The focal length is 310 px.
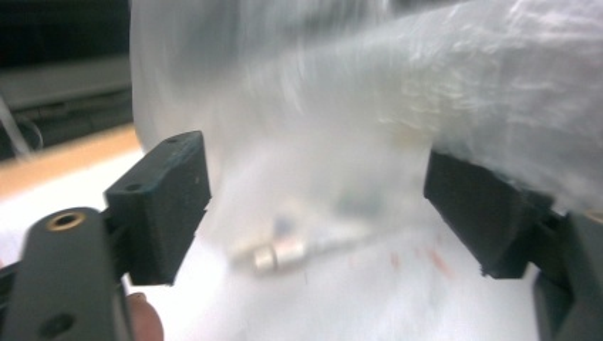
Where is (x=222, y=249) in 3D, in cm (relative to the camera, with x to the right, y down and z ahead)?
(-7.6, 7.5, 29.5)

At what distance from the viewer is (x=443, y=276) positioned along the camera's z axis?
0.293 meters

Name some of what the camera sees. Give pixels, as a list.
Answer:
- bag [370,107]

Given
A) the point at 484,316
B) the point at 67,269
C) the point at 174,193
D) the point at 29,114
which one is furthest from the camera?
the point at 29,114

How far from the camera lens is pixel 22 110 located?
1345mm

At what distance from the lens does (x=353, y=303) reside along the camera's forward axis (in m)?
0.265

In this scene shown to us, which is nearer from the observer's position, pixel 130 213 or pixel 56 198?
pixel 130 213

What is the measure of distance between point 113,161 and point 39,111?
5.552 feet

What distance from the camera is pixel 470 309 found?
0.272 m

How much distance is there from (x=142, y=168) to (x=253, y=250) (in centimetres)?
22.3

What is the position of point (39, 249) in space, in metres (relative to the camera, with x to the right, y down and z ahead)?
(-0.052, 0.015, 0.060)

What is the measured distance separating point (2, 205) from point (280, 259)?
30.4 centimetres

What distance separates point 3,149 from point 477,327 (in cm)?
184.0

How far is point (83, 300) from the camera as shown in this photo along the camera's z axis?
0.050m

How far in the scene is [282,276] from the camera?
27.7 cm

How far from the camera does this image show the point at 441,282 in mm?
289

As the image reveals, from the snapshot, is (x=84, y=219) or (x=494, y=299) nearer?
(x=84, y=219)

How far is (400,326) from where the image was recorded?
0.254 metres
